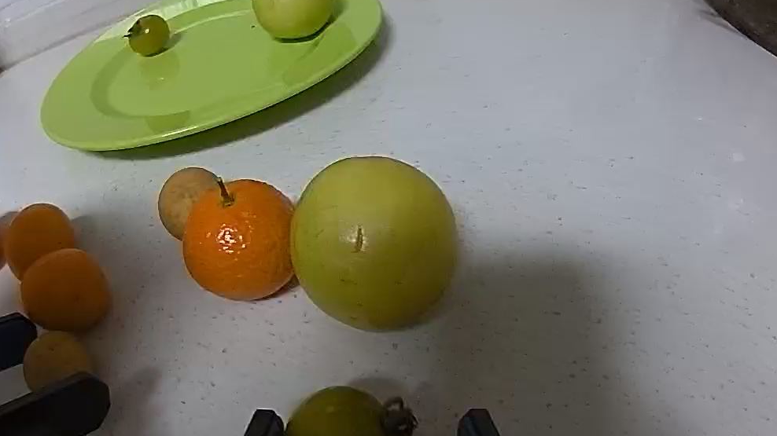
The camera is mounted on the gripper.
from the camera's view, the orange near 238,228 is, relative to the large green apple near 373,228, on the left.
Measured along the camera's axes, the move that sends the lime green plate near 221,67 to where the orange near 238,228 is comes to 2 inches to the right, 4 inches down and 5 inches back.
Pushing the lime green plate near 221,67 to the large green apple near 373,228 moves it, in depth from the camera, closer
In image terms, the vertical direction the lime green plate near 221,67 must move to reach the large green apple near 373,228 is down.
